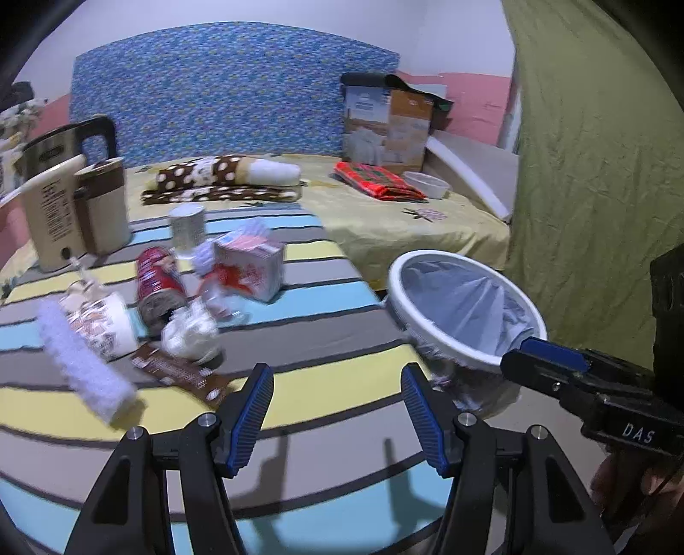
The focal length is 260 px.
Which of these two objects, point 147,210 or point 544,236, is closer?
point 147,210

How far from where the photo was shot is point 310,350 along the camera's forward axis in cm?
22.0

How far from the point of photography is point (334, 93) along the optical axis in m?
1.187

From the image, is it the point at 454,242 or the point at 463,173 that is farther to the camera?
the point at 463,173

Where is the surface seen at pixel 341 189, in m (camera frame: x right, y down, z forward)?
(0.009, -0.407, 0.917)

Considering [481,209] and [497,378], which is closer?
[497,378]

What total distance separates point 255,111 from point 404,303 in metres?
1.395

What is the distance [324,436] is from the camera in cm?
16.0

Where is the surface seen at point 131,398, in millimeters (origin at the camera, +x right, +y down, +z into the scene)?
(-143, 69, 129)

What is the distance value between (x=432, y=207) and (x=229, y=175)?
0.747 m

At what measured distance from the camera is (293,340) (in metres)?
0.226

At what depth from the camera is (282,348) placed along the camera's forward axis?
21.7cm

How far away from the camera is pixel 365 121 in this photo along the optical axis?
1138mm

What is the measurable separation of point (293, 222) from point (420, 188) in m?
0.885

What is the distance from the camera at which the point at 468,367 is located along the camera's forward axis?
236 millimetres

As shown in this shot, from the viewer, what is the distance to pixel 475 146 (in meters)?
1.000

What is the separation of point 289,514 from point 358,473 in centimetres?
5.2
